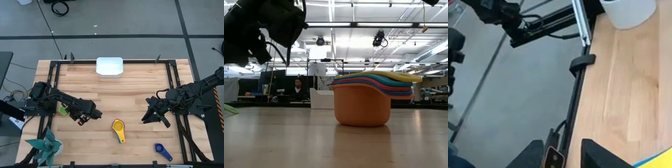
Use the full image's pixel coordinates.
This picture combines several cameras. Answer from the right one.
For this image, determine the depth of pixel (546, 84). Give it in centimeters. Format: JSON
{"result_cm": 220.3}
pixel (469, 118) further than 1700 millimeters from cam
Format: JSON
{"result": true}
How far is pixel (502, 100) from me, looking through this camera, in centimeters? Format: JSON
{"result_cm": 238.4}
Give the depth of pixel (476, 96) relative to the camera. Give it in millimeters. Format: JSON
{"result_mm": 2704}
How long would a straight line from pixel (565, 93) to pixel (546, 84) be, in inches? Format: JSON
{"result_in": 10.4}
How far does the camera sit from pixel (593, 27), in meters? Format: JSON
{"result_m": 0.703}
